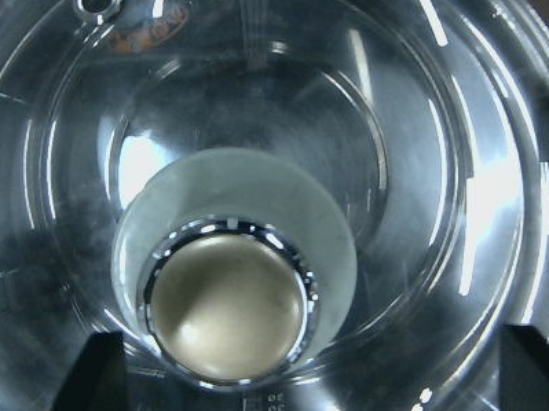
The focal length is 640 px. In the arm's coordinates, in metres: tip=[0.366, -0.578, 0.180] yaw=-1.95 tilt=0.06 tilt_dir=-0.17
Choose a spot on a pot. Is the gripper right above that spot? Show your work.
Pot: at (244, 121)
Spot straight below the gripper: (307, 344)
Error right in the picture ≈ -0.021 m
Error up in the picture ≈ 0.047 m
Picture right, in the arm's axes = (cos(yaw), sin(yaw)) = (cos(-1.95), sin(-1.95)) = (-0.370, -0.929)
Picture up, in the arm's axes = (-sin(yaw), cos(yaw)) = (0.929, -0.370)
Move = error right × picture right + error up × picture up = -0.021 × (-0.370, -0.929) + 0.047 × (0.929, -0.370) = (0.051, 0.002) m
Target = tip + move = (0.366, -0.578) + (0.051, 0.002) = (0.417, -0.576) m
Length of the move = √(0.051² + 0.002²) = 0.051 m
Lined up (within 0.02 m)? 0.051 ≥ 0.02, so no
